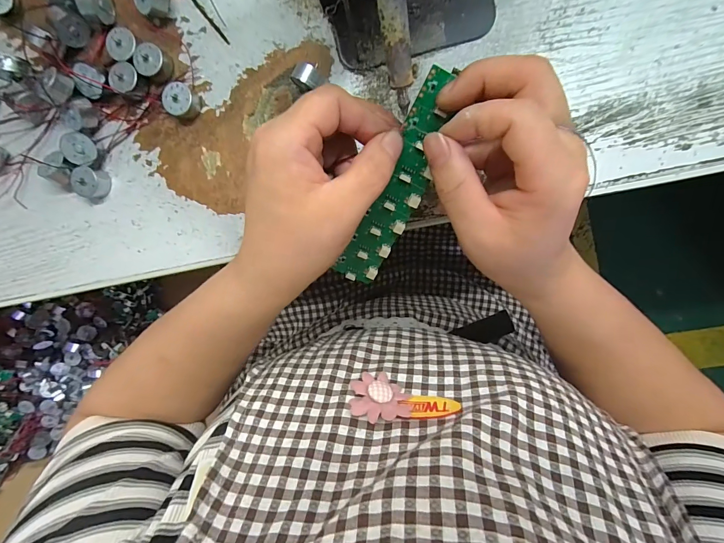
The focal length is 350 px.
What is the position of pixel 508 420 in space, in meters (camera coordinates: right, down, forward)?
(0.077, 0.079, 0.183)

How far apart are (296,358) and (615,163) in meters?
0.26

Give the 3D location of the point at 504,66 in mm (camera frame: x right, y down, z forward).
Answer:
(66, -95, 160)

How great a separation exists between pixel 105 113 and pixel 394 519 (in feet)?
1.12

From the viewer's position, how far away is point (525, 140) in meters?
0.15

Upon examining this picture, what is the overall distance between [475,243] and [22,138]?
0.37m

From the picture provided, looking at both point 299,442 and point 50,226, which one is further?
point 50,226

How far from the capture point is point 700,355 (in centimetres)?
91.3

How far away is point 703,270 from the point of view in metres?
0.91

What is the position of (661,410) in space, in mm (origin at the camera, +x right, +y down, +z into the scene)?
(206, 95, 238)

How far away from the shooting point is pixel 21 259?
298 mm

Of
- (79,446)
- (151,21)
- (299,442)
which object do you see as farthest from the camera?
(151,21)

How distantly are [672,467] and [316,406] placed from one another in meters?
0.22

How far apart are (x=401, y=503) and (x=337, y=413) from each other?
0.07 m

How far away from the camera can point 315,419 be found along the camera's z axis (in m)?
0.20

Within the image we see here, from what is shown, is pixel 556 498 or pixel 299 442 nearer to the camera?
pixel 556 498

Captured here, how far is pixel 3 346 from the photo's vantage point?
1.783ft

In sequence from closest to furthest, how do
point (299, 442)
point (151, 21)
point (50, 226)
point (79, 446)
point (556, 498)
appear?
1. point (556, 498)
2. point (299, 442)
3. point (79, 446)
4. point (151, 21)
5. point (50, 226)

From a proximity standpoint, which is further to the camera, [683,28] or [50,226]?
[50,226]

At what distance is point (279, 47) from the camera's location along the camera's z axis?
25.7 cm

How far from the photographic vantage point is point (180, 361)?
0.23m

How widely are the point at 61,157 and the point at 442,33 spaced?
11.74 inches

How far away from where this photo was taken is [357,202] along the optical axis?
0.17 metres
